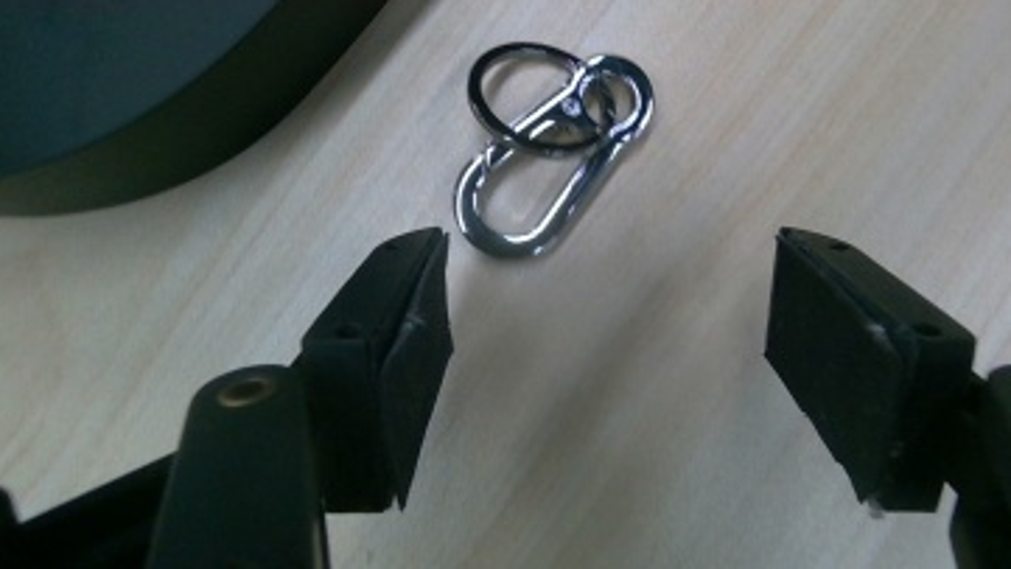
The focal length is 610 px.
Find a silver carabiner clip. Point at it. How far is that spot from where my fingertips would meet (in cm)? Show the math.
Where the fingertips would meet: pixel (603, 273), depth ≈ 11.4 cm
Silver carabiner clip: pixel (603, 135), depth ≈ 12.7 cm
Forward = object depth - fingertip depth = 12.7 - 11.4 = 1.3 cm
Right of the fingertips ≈ 0.1 cm
Down from the fingertips ≈ -2.8 cm
Distance = √(forward² + right² + down²) = √(1.3² + 0.1² + (-2.8)²) = 3.1 cm
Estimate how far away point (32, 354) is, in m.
0.121
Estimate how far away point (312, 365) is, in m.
0.066
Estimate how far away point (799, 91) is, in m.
0.130
